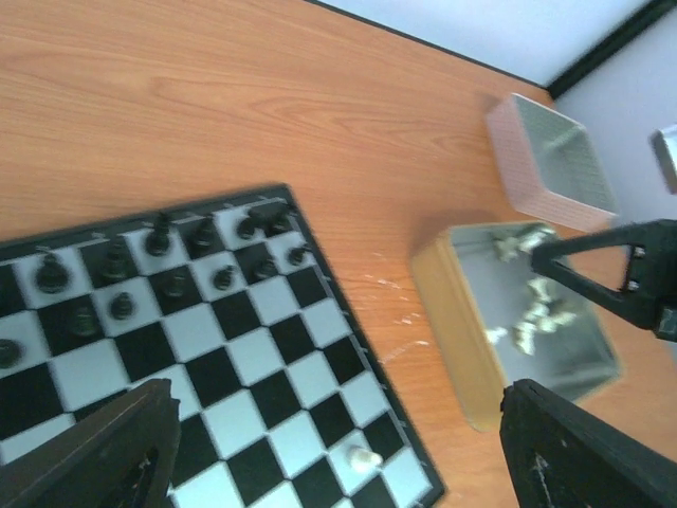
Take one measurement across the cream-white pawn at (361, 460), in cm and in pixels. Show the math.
Actual size ≈ 2.1 cm
Opposite edges: (348, 454), (376, 467)
Size in pixels = √((376 - 348)² + (467 - 454)²) = 31 px
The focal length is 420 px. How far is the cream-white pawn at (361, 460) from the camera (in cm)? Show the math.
Depth = focal length · actual size / size in pixels = 420 · 2.1 / 31 = 28.5 cm
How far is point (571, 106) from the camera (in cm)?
80.2
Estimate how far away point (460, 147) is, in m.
0.552
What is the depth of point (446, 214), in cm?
47.8
